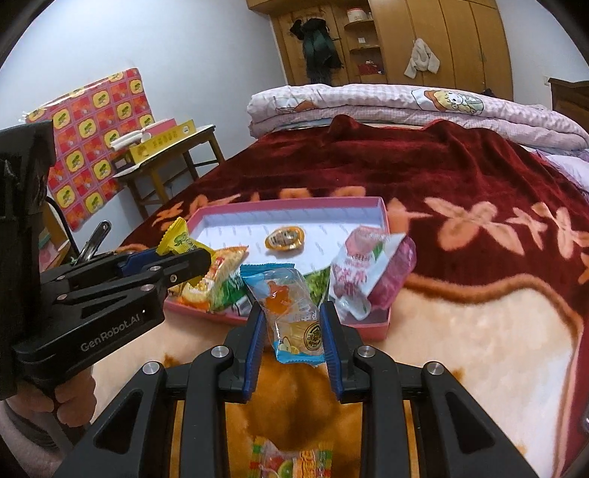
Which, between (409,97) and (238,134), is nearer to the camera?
(409,97)

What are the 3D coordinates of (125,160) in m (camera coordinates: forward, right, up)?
(0.970, -0.923, 0.440)

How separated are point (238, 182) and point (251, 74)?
2496 millimetres

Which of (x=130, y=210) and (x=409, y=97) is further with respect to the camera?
(x=130, y=210)

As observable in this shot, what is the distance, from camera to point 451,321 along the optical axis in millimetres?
164

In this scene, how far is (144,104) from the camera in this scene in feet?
3.761

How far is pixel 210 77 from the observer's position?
1648mm

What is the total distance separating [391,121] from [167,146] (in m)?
1.161

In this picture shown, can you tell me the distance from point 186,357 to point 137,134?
1453mm

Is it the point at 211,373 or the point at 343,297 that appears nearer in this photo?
the point at 211,373

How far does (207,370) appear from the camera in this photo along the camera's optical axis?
64mm

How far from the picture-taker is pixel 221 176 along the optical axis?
613mm

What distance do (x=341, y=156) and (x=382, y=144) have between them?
146mm

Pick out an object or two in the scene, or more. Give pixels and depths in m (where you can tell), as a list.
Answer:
- small round orange snack [285,237]: 0.272 m
- clear jelly pack [294,315]

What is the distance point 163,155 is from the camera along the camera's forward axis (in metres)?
1.025

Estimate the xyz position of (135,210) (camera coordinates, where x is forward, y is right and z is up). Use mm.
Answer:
(1237, -1028, 198)

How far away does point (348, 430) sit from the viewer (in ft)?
0.401

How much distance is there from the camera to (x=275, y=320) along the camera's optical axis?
107 mm
